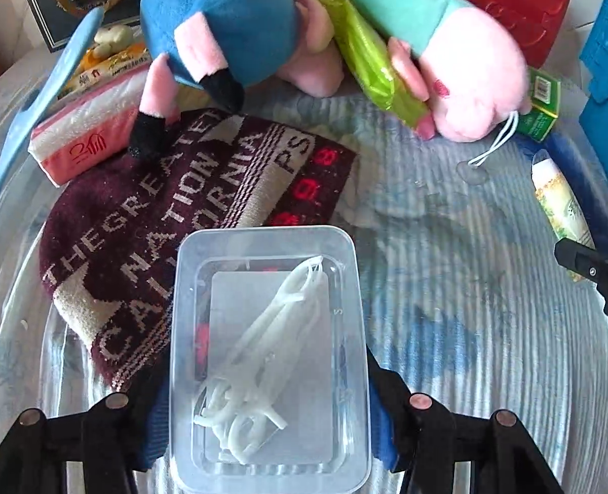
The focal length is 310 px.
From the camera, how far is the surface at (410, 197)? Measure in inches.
9 in

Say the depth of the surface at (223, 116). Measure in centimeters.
22 cm

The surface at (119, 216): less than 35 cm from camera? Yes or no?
yes

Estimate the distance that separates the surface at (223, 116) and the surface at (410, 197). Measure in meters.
0.15 m

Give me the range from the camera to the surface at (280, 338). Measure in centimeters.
9 cm

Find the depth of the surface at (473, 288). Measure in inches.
8 in

